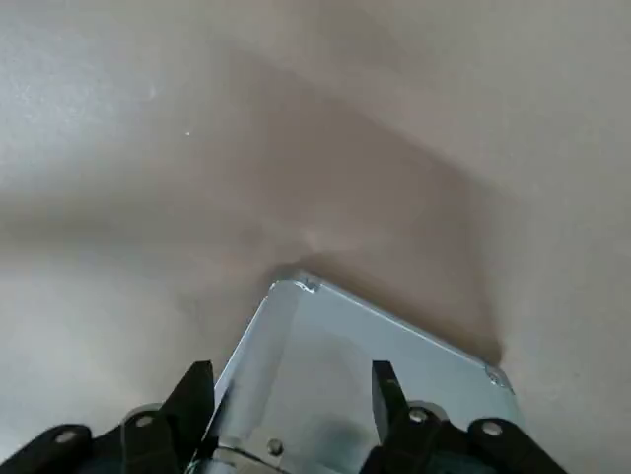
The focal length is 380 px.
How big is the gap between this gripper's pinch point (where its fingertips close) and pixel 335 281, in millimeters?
83

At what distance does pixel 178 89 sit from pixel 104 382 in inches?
9.93

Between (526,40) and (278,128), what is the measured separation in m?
0.117

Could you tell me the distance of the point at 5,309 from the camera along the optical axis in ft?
0.946

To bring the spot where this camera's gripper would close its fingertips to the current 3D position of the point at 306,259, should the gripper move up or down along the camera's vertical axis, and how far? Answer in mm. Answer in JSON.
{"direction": "up", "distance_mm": 42}

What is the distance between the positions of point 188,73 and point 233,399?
0.152 m

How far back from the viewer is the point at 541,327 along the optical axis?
22.5cm

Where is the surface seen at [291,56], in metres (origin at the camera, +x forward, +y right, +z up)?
(0.176, -0.012, 0.084)

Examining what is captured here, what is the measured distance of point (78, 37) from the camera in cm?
18.6

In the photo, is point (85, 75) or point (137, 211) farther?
point (137, 211)

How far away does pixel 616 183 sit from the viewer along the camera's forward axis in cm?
18.1

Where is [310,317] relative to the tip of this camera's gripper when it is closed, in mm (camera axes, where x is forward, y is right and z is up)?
(32, 5, 16)

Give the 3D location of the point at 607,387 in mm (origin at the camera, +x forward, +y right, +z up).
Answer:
(239, 183, -94)

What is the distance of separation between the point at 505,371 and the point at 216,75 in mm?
245

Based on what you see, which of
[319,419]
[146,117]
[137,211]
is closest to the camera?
[319,419]

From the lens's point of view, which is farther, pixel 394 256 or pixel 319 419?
pixel 394 256

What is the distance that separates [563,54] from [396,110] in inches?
2.82

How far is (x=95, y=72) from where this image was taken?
19.3cm

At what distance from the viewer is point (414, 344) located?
0.689ft

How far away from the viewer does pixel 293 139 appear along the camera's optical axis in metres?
0.195

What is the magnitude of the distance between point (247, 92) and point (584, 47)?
0.148 metres

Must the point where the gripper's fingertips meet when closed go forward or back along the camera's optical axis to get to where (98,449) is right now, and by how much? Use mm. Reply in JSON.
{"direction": "back", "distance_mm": 56}

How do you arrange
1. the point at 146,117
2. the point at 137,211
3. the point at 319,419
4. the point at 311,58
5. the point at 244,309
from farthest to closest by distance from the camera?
1. the point at 244,309
2. the point at 137,211
3. the point at 146,117
4. the point at 311,58
5. the point at 319,419

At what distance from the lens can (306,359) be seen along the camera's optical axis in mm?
164

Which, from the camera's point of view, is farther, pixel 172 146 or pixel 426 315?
pixel 426 315

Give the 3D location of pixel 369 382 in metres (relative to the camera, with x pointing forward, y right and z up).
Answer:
(0.171, 0.024, -0.065)

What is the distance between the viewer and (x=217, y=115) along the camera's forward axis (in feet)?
0.639
